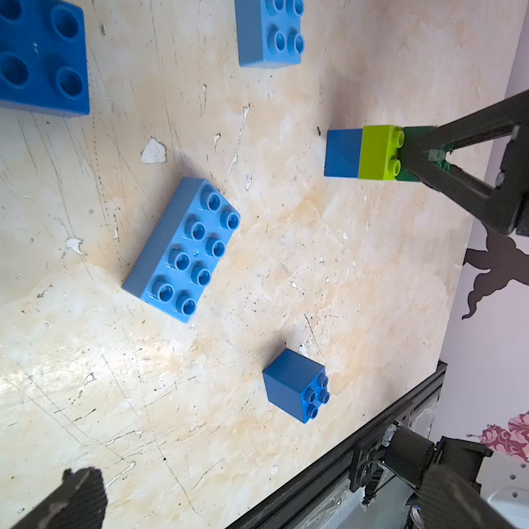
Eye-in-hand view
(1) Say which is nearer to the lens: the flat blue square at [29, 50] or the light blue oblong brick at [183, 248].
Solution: the flat blue square
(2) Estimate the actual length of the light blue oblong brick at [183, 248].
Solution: 0.062 metres
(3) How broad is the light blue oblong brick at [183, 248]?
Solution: 0.036 metres
